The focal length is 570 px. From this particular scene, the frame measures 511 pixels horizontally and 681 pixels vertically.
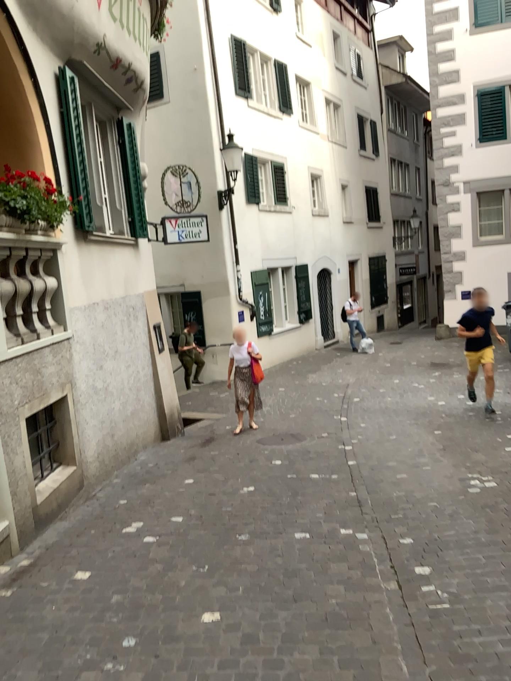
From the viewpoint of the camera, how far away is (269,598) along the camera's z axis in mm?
3238

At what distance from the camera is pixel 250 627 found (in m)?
2.93

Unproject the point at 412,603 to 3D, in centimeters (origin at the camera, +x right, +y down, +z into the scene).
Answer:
(84, 144, 308)

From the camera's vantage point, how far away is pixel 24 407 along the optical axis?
4.43m

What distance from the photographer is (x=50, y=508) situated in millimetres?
4836

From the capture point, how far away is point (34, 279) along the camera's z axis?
4695 mm

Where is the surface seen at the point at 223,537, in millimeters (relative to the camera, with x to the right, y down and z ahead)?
(-243, 1465, 4195)

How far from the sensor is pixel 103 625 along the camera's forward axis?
119 inches

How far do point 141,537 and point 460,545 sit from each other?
7.43 ft

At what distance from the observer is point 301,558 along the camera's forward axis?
148 inches

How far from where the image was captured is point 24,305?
15.0 feet

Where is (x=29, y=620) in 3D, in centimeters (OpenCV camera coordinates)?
(-123, 153, 310)

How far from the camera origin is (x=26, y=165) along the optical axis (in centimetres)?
498

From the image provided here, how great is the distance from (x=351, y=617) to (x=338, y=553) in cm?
83

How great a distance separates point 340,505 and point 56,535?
2.28 metres
